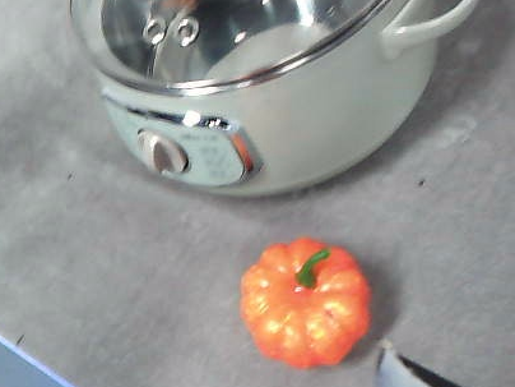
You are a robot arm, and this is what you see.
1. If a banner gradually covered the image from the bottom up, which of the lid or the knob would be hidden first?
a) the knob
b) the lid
a)
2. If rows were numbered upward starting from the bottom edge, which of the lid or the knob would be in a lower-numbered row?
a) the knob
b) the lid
a)
